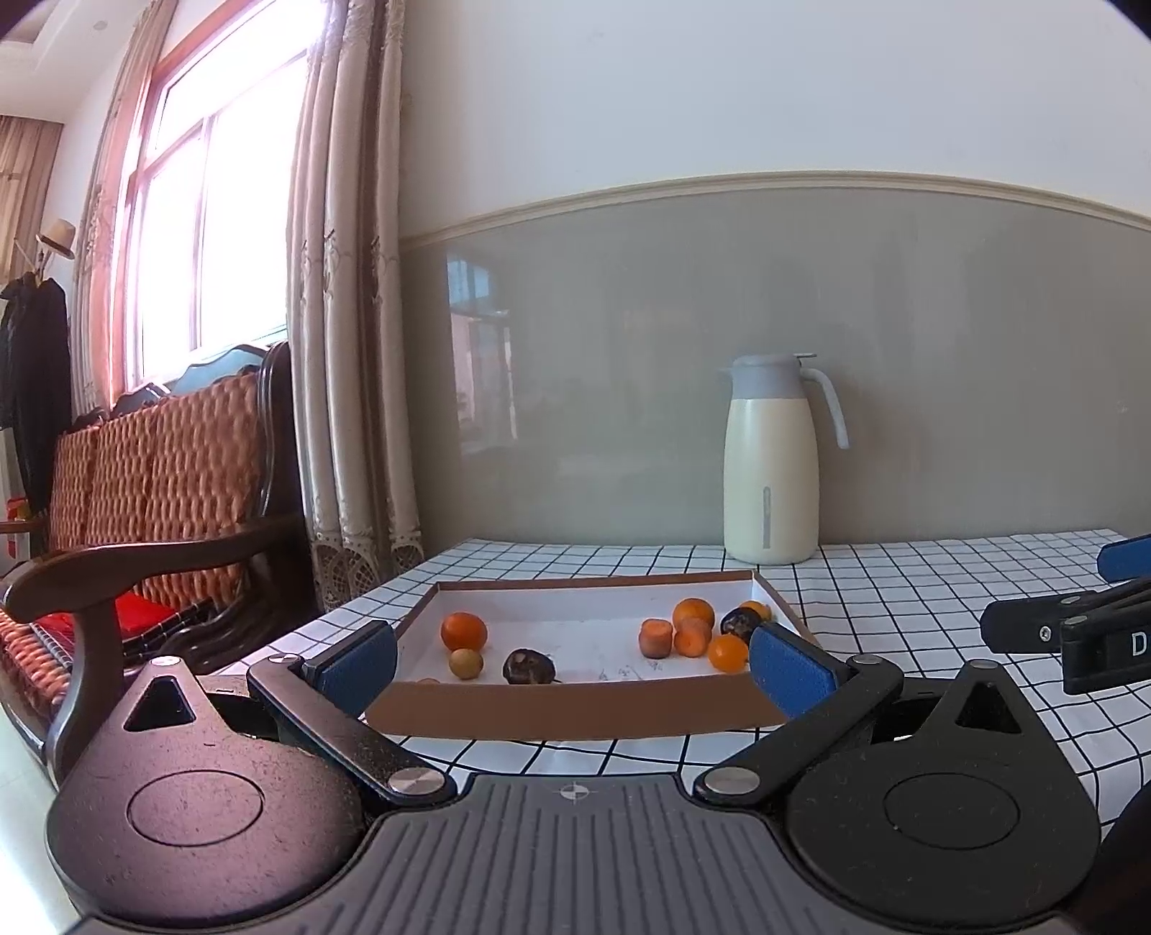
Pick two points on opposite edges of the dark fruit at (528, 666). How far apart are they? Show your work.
Real span ≈ 4.1 cm
Opposite edges: (502, 666), (554, 666)
Apparent span = 554 − 502 = 52 px
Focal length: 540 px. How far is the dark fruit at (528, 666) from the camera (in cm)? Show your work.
Depth = focal length × real span ÷ apparent span = 540 × 4.1 ÷ 52 = 42.6 cm
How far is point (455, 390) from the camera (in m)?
0.903
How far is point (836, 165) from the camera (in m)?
0.650
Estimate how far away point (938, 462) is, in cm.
67.9
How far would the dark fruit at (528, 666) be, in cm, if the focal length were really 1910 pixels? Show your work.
Depth = focal length × real span ÷ apparent span = 1910 × 4.1 ÷ 52 = 150.6 cm
